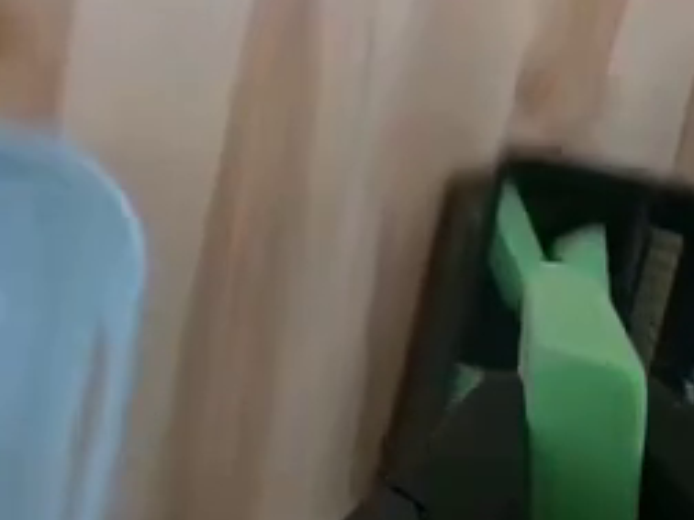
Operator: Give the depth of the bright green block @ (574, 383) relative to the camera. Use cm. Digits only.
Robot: 8.4
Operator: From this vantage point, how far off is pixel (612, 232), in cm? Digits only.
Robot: 29.4
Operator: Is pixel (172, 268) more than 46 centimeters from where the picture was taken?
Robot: No
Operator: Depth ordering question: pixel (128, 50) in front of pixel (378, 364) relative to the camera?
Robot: Yes
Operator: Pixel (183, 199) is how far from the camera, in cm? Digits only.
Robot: 26.3
